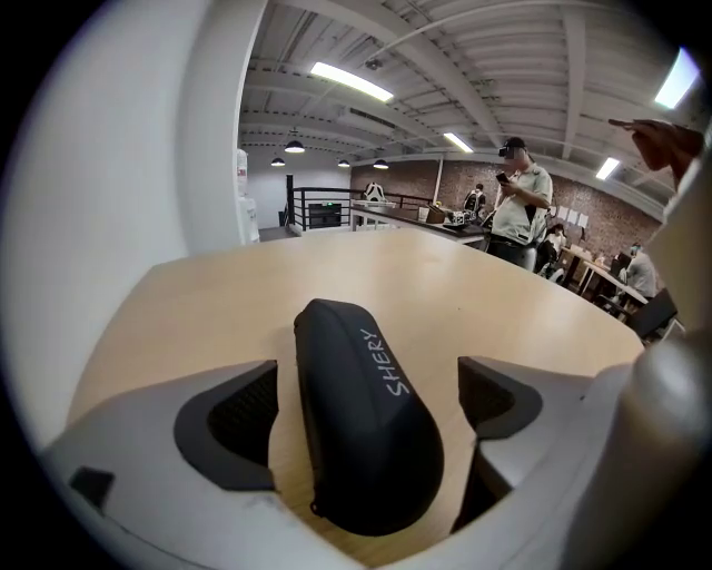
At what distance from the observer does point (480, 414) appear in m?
0.07

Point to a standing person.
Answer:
(518,212)

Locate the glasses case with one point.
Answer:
[362, 412]
